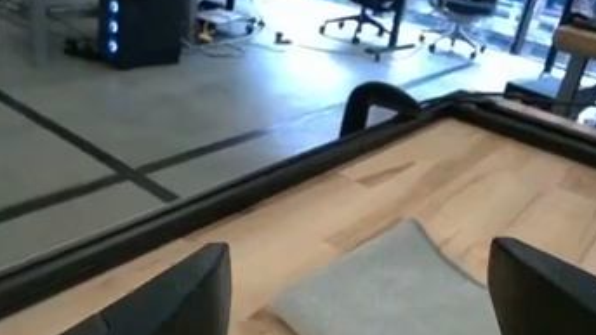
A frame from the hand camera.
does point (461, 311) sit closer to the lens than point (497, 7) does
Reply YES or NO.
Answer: YES
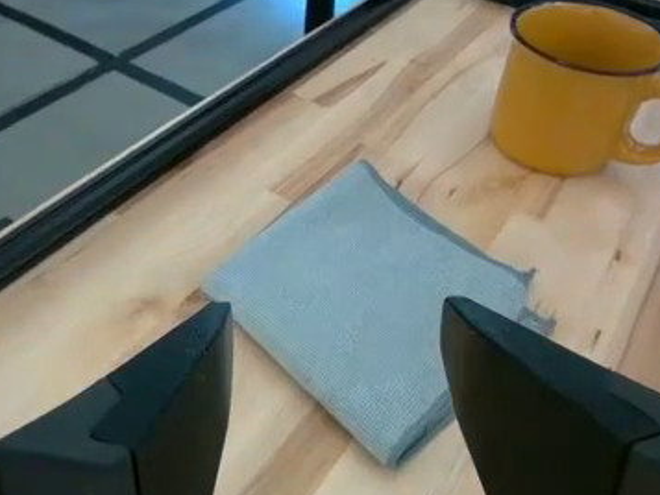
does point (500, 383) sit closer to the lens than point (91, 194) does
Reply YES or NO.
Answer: YES
